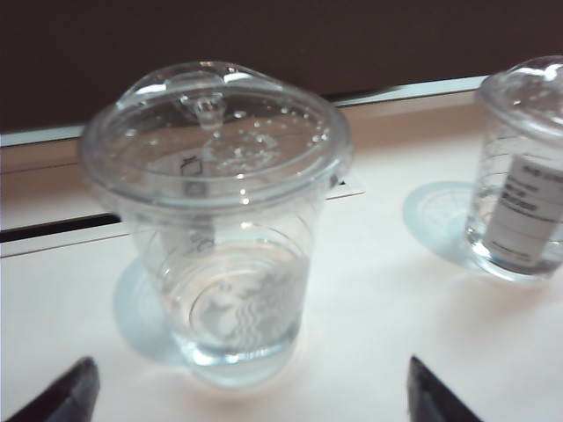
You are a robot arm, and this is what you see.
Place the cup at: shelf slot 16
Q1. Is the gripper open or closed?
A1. The gripper looks open, with its two dark fingertips far apart at the bottom corners.

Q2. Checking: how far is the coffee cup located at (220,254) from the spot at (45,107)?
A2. The vector from the coffee cup located at (220,254) to the spot at (45,107) has a length of 226 millimetres.

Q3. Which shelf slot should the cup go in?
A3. Shelf slot 16

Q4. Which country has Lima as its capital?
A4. Peru

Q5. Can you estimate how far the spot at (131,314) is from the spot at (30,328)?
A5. From the spot at (30,328) to the spot at (131,314) it is 56 millimetres.

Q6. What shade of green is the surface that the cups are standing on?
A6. The surface isn't green; it is white.

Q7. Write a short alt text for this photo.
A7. Two clear lidded cups stand on a white surface in front of a dark background.

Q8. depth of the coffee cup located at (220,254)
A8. Judging by eye, the coffee cup located at (220,254) is 277 millimetres from the camera.

